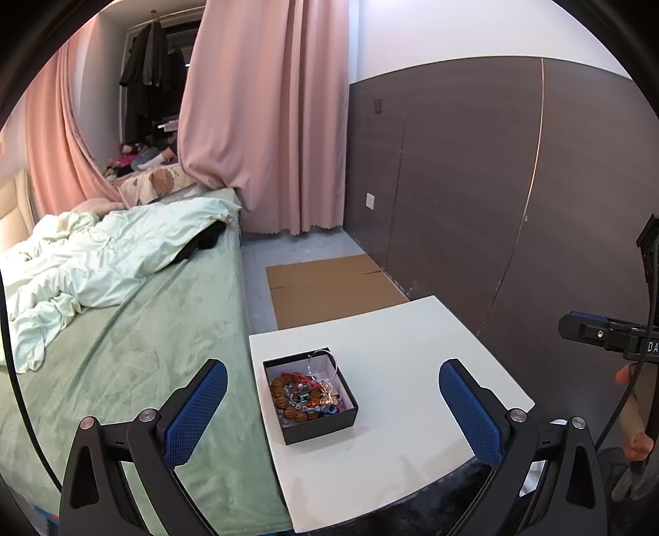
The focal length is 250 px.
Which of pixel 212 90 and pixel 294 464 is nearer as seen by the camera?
pixel 294 464

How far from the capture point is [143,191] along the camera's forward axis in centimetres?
132.8

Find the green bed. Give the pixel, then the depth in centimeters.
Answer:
[136,346], 41.1 centimeters

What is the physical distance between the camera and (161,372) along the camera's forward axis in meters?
0.373

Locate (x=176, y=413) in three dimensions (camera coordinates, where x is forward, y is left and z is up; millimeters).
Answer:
(67, 53, -43)

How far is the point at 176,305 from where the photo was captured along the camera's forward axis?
1.753 feet

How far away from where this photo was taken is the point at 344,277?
4.842 feet

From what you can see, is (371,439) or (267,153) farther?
(267,153)

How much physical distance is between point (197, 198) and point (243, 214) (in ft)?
2.627

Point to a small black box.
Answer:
(309, 394)

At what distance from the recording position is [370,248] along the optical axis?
5.408 ft

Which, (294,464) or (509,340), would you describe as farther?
(509,340)

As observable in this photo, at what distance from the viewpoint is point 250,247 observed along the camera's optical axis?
1.762 meters

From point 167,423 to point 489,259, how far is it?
37.38 inches

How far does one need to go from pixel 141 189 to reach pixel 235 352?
5.466 ft

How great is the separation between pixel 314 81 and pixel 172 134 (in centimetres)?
166.7

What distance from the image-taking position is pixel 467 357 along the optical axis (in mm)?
434

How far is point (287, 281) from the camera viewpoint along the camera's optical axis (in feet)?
4.670

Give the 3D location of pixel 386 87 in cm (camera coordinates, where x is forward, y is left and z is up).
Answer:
(106.9, -30.3, 111.1)

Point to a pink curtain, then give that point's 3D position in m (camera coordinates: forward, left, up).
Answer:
(263, 115), at (1.288, 0.426, 1.074)

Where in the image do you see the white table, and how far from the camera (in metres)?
[395,342], 0.477 metres

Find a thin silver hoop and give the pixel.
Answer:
(323,365)
